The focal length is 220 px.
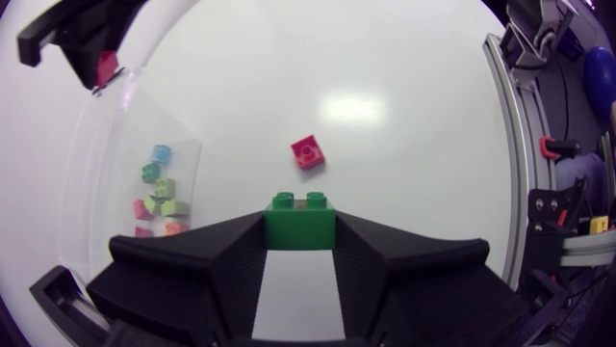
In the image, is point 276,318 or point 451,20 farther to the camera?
point 451,20

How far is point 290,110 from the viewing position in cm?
31.3

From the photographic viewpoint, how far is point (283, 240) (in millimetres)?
95

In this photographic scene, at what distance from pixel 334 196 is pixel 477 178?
19.5 cm

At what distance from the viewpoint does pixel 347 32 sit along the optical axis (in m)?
0.338

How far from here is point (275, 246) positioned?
0.313 ft

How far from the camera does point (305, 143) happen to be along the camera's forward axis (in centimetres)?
26.9

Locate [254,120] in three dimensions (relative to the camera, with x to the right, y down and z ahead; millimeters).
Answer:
(-67, -55, 324)

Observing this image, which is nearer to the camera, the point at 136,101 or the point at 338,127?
the point at 136,101

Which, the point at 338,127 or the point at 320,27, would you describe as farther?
the point at 320,27

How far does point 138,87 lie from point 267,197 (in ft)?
0.693

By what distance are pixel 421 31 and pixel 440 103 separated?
6.29 inches

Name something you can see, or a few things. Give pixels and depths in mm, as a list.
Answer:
- green brick (299, 221): 94 mm

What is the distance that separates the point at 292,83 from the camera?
329 mm

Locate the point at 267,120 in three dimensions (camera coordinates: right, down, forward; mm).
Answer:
(-47, -55, 318)

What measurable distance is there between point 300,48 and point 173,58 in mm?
366

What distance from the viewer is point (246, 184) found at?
0.293 metres

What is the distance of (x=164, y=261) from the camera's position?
0.037 m
